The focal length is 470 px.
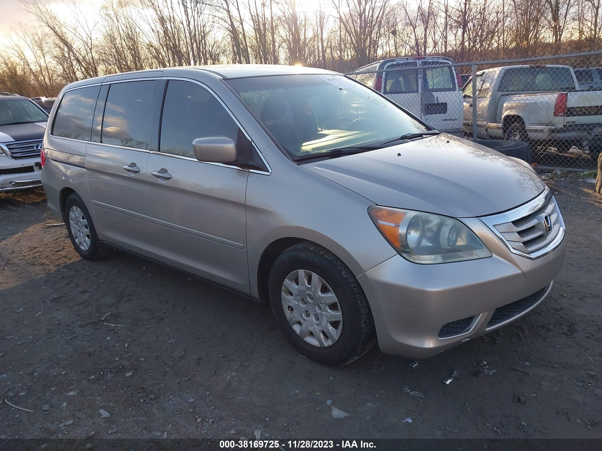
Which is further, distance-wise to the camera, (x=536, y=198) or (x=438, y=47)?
(x=438, y=47)

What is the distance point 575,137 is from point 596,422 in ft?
23.3

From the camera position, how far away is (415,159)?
121 inches

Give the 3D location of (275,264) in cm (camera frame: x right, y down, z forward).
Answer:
(-16, 25, 301)

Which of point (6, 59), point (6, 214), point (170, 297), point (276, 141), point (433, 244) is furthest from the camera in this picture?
point (6, 59)

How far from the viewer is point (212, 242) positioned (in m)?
3.38

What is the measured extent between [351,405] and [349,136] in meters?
1.84

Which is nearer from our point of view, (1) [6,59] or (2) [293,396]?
(2) [293,396]

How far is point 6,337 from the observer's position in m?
3.72

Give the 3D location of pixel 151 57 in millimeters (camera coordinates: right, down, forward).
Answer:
(-6065, -6825, 19281)

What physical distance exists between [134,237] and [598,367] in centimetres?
357

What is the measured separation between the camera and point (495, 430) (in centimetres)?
240

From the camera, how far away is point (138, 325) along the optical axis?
378cm

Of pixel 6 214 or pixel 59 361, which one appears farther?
pixel 6 214

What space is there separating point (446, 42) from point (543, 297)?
661 inches

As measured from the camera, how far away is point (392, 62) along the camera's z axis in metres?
9.90

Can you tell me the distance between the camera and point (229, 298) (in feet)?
13.5

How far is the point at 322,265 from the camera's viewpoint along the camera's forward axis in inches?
106

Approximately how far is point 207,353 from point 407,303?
5.15 ft

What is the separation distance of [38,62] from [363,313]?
30.8 meters

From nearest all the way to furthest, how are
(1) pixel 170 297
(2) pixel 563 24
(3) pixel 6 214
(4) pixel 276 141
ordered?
(4) pixel 276 141 < (1) pixel 170 297 < (3) pixel 6 214 < (2) pixel 563 24

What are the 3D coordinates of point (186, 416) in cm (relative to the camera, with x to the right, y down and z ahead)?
(-64, 107, 267)

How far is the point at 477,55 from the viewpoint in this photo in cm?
1647
